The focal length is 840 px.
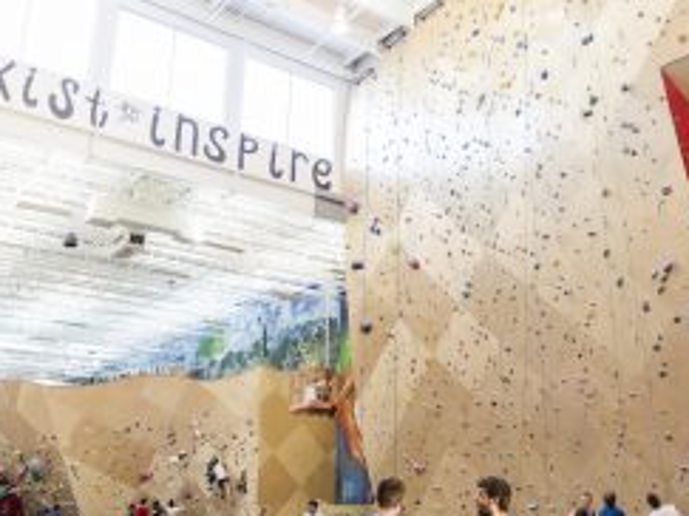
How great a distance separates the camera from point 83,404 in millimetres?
20520

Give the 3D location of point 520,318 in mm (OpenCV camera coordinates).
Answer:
(2552, 875, 11922)

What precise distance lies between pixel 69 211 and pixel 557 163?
10.7 m

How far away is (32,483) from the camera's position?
2098 cm

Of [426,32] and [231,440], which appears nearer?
[426,32]

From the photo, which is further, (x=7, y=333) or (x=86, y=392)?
(x=7, y=333)

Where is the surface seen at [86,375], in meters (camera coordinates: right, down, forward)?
(-9.67, 4.45, 32.85)

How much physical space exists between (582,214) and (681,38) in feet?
8.59

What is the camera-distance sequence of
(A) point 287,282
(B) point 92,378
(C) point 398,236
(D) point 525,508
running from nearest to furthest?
(D) point 525,508 → (C) point 398,236 → (A) point 287,282 → (B) point 92,378

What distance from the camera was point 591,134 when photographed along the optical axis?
11.0m

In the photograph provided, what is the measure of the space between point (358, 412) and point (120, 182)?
645cm

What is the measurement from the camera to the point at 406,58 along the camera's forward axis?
1612cm

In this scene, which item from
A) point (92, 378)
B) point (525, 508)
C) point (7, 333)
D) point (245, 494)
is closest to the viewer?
point (525, 508)

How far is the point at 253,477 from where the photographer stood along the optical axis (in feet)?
60.6

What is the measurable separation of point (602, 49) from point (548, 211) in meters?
2.29

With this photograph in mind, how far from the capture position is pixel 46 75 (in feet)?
48.3

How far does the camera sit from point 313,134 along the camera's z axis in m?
18.4

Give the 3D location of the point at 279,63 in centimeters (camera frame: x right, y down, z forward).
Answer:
(-135, -416, 1812)

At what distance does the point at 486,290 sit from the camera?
1259cm

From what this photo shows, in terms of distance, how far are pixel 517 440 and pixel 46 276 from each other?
14.4m

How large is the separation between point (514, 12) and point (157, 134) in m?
6.79

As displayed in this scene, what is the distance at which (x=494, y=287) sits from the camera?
40.8 ft

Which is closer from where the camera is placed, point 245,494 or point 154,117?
point 154,117
